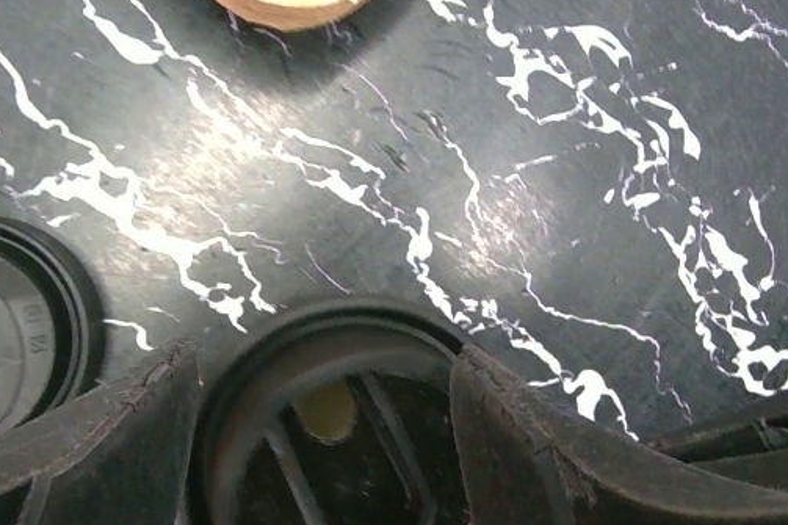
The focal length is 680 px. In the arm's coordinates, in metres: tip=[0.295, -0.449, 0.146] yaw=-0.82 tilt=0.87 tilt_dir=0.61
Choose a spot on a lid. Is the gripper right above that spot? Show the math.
Lid: pixel (339, 494)
Spot straight below the gripper: (317, 347)
Gap right in the picture ≈ 0.005 m
Gap up in the picture ≈ -0.035 m
Picture right, in the arm's axes = (cos(yaw), sin(yaw)) = (cos(-0.82), sin(-0.82)) = (0.682, -0.731)
Picture up, in the arm's axes = (-sin(yaw), cos(yaw)) = (0.731, 0.682)
Move = gap right × picture right + gap up × picture up = 0.005 × (0.682, -0.731) + (-0.035) × (0.731, 0.682) = (-0.022, -0.028) m
New position = tip + move = (0.295, -0.449) + (-0.022, -0.028) = (0.273, -0.477) m
Distance to move = √((-0.022)² + (-0.028)²) = 0.036 m
Lined up (within 0.02 m)? 0.036 ≥ 0.02, so no
